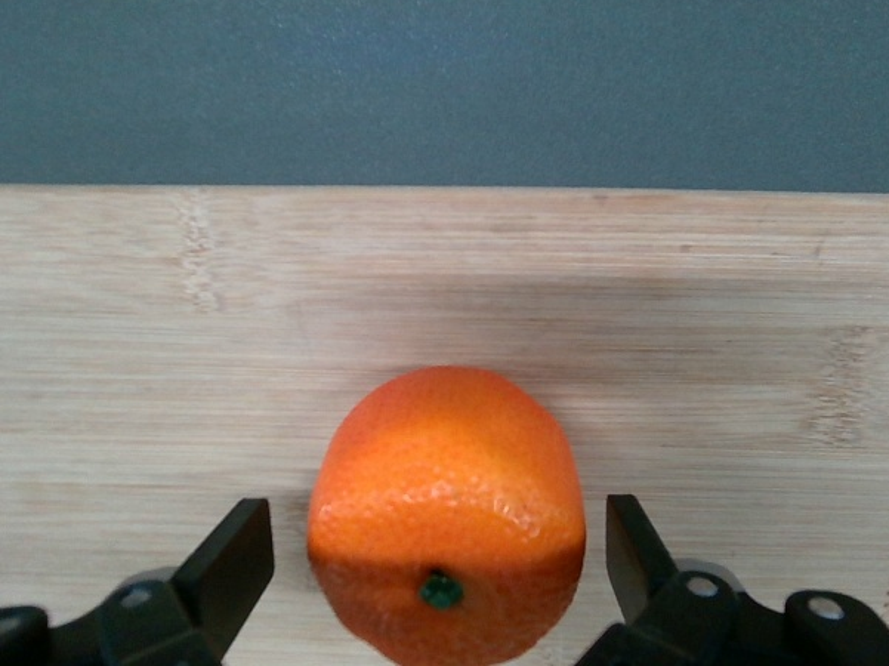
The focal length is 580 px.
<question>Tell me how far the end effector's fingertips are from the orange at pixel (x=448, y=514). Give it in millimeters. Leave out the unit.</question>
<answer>51</answer>
